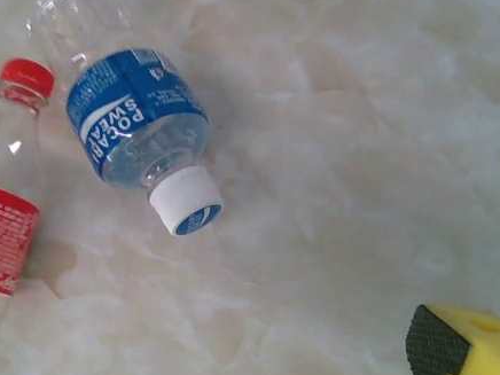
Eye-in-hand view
[request] Pick the object that is smaller in real life, the white cap near x=188, y=201 or the blue-capped bottle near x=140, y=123.
a) the white cap b) the blue-capped bottle
[reply] a
[request] To bring the white cap near x=188, y=201 to the red cap near x=28, y=72, should the robot move it toward the left or the right side of the image?
a) left b) right
[reply] a
[request] Toward the blue-capped bottle: must the red cap near x=28, y=72 shift left or right in the frame?
a) right b) left
[reply] a
[request] If you start at the white cap near x=188, y=201 and move toward the blue-capped bottle in the picture, do you go down or up?
a) down b) up
[reply] b
[request] Is the white cap near x=188, y=201 down or up from the red cap near x=28, y=72 as it appears in the image?
a) down b) up
[reply] a
